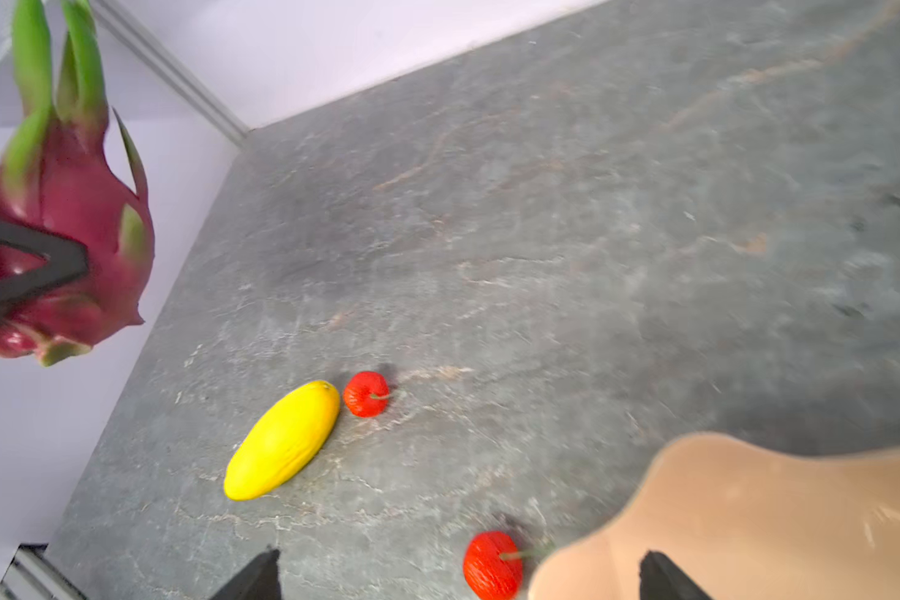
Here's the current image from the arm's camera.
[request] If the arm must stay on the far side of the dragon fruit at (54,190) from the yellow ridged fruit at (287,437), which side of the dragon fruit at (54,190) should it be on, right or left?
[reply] left
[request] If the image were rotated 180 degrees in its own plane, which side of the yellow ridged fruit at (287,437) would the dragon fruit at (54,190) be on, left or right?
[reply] right
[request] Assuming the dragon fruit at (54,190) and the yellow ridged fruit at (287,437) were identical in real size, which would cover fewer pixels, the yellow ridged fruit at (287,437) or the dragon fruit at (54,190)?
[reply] the yellow ridged fruit
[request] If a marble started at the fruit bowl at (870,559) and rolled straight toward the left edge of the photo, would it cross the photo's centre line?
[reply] yes
